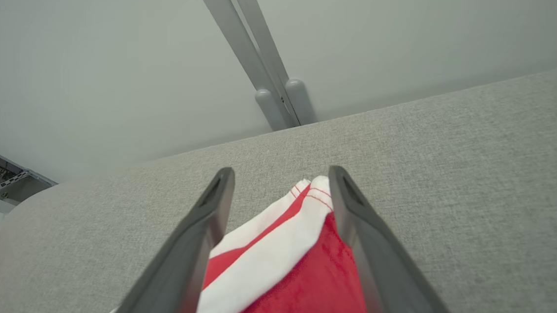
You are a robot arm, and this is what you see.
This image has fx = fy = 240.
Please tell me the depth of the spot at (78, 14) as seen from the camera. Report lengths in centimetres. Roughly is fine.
Estimated at 40 centimetres.
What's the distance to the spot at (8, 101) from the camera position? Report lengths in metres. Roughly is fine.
It's roughly 0.58 metres from the lens.
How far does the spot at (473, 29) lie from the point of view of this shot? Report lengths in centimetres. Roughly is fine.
Looks like 38 centimetres.
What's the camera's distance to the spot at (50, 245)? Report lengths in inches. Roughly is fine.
Its depth is about 11 inches.
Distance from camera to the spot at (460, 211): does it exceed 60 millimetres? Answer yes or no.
yes
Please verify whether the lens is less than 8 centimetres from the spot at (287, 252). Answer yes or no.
no
